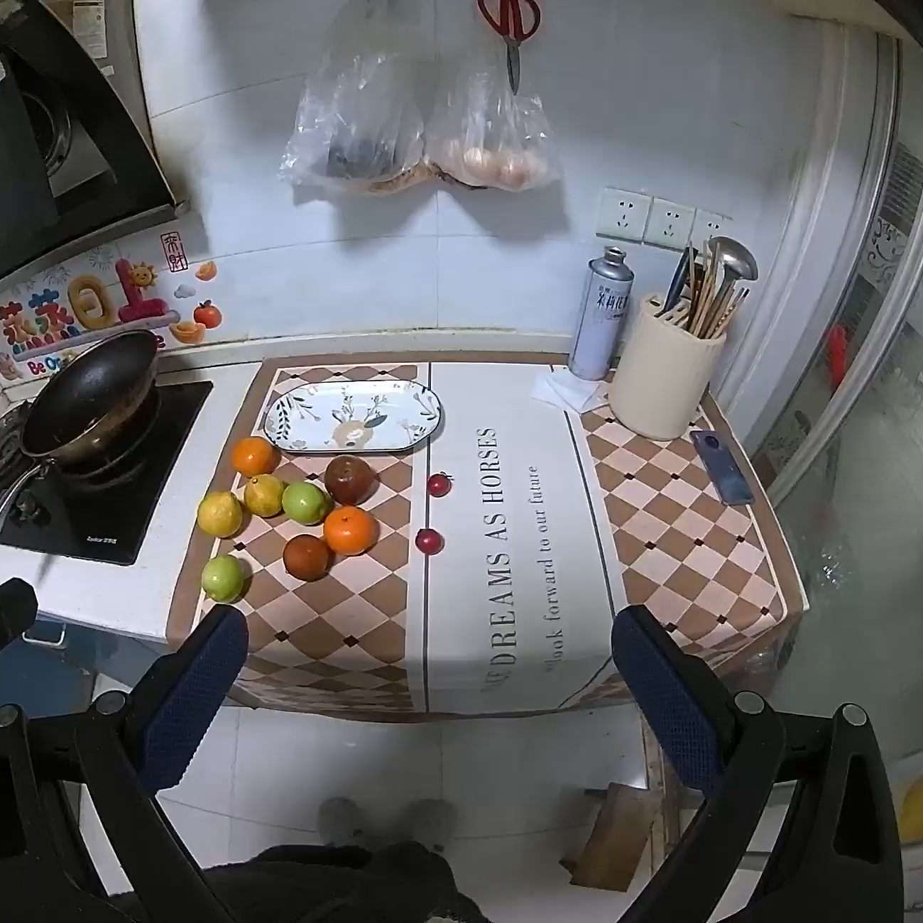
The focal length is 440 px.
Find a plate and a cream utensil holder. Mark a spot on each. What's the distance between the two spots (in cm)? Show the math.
Plate: pixel (355, 418), depth: about 68.9 cm
Cream utensil holder: pixel (663, 373), depth: about 57.4 cm
Difference in the image plane: about 47.0 cm
Depth difference = 68.9 - 57.4 = 11.5 cm
Distance = sqrt(difference in the image plane^2 + depth difference^2) = sqrt(47.0^2 + 11.5^2) = 48.4 cm
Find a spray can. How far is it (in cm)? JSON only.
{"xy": [608, 280], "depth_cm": 60.3}
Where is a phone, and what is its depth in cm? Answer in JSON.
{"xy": [734, 491], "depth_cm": 58.3}
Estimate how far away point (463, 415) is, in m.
0.698
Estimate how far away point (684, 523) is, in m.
0.560
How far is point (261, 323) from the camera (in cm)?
76.2
